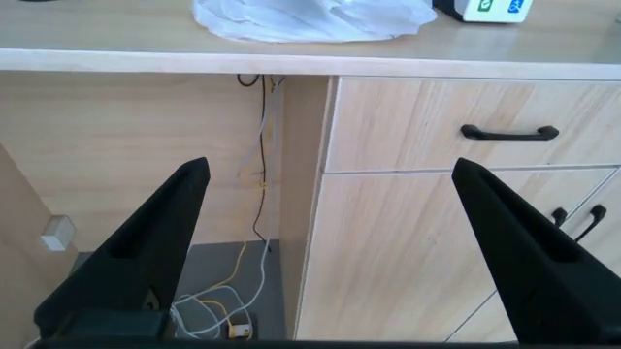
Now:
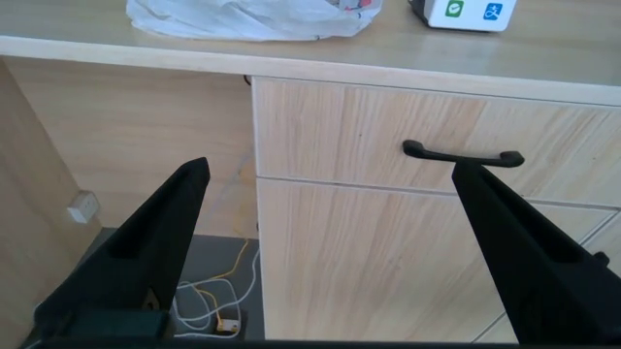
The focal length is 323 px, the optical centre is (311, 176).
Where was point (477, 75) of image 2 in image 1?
[533, 63]
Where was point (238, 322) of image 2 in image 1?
[249, 325]
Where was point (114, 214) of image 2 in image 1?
[93, 238]
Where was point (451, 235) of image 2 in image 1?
hidden
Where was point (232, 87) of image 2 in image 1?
[226, 89]
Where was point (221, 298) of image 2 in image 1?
[228, 304]
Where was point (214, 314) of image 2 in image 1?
[225, 322]
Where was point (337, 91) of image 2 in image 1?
[414, 85]
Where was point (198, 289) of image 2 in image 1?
[201, 300]
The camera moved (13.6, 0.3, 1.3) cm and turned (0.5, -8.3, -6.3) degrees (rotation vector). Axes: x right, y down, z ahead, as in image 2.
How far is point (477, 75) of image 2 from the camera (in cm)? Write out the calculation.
In image 1: (533, 63)
Lens distortion: small
Without the rotation = (533, 63) rotated by (-0.5, 8.3, 6.3) degrees = (622, 83)
Disparity in x = 622 - 477 = 145 px
Pixels from centre = 622 - 311 = 311 px
Depth = (focal length * move right - pixels from centre * move ahead) / disparity = (323 * 13.6 - 311 * 1.3) / 145 = (4392.8 - 404.3) / 145 = 3988.5 / 145 = 27.5 cm
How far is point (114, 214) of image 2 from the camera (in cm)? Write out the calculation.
In image 1: (93, 238)
Lens distortion: small
Without the rotation = (93, 238) rotated by (-0.5, 8.3, 6.3) degrees = (150, 216)
Disparity in x = 150 - 114 = 36 px
Pixels from centre = 150 - 311 = -161 px
Depth = (focal length * move right - pixels from centre * move ahead) / disparity = (323 * 13.6 - (-161) * 1.3) / 36 = (4392.8 - (-209.3)) / 36 = 4602.1 / 36 = 127.8 cm
